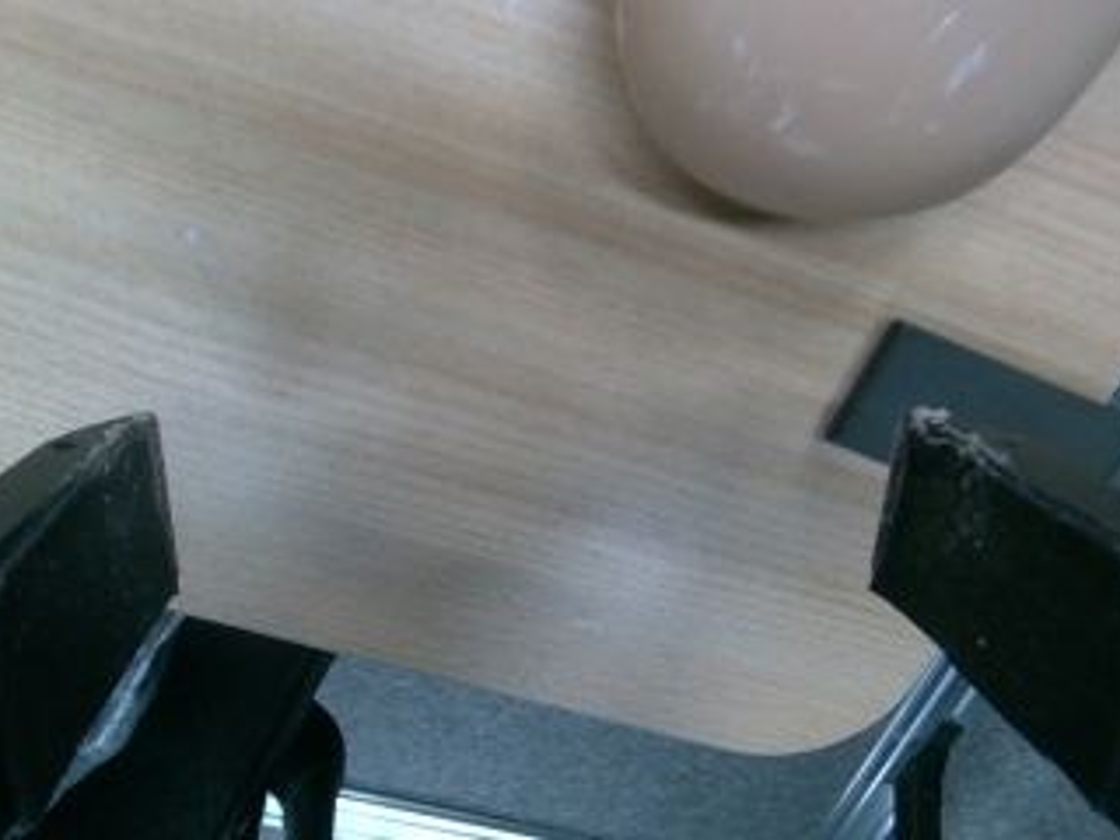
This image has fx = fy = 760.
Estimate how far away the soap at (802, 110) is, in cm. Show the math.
Physical size ≈ 4.5 cm
Edges: (635, 110), (1065, 110)
Size in the image = 1065 - 635 = 430 px
Distance = focal length × physical size / size in the image = 760 × 4.5 / 430 = 8.0 cm
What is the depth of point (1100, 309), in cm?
11.0
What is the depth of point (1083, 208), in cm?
10.5
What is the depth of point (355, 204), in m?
0.105
